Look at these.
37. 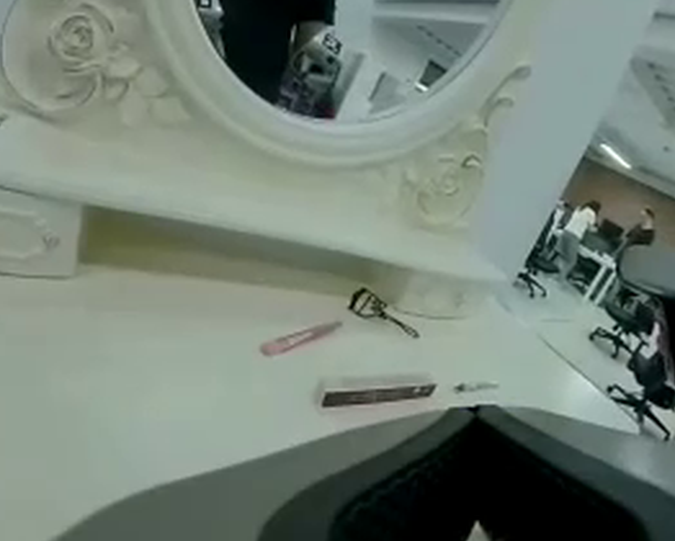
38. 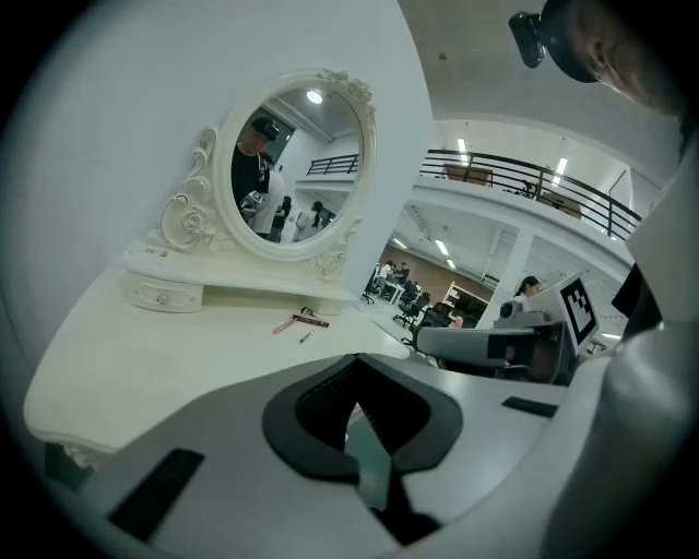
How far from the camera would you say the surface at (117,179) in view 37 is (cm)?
About 36.4 cm
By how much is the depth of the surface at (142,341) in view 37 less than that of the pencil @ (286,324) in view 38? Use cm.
12.0 cm
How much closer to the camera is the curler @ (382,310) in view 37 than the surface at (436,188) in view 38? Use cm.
197.7 cm
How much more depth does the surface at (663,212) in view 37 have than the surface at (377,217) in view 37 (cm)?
About 302.7 cm
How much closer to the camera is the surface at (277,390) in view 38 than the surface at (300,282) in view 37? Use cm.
46.8 cm
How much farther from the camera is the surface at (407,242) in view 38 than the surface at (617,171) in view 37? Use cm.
106.4 cm
